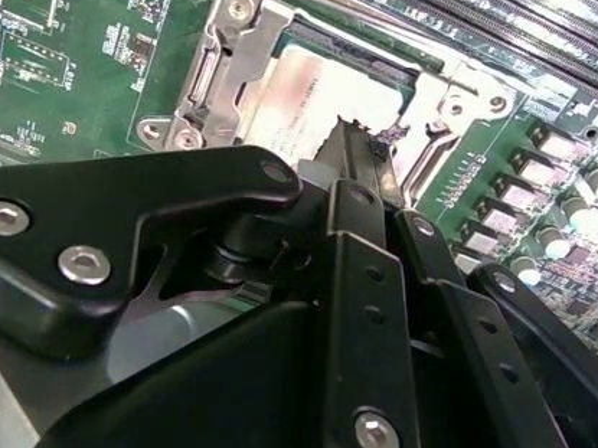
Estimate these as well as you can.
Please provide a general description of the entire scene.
A black mechanical gripper with visible metal screws extends over a green circuit board. Near its tip is a silvery, roughly square processor surrounded by a metal frame. Long parallel slots and a row of small components are visible towards the right side of the board.
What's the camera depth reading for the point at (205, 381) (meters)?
0.071
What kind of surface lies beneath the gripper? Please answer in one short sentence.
The gripper is above a green circuit board.
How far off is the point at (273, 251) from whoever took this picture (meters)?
0.113
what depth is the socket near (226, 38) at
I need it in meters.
0.162
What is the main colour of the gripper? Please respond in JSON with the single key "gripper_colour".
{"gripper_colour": "black"}
